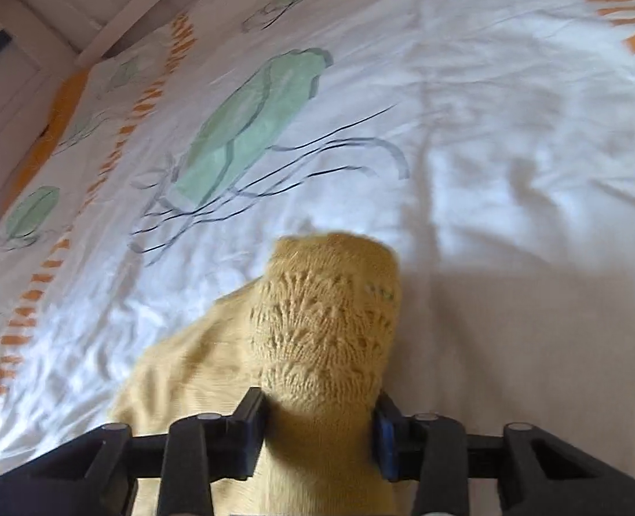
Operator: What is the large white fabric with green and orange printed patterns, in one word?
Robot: Sheet
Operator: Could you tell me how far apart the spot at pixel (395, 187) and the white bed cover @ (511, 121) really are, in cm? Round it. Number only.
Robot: 8
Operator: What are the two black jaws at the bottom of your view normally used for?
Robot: Gripping and holding objects
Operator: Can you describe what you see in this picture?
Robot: My two black gripper jaws are on either side of a folded yellow knitted item, which lies on a white sheet printed with green shapes, dark lines and orange stripes.
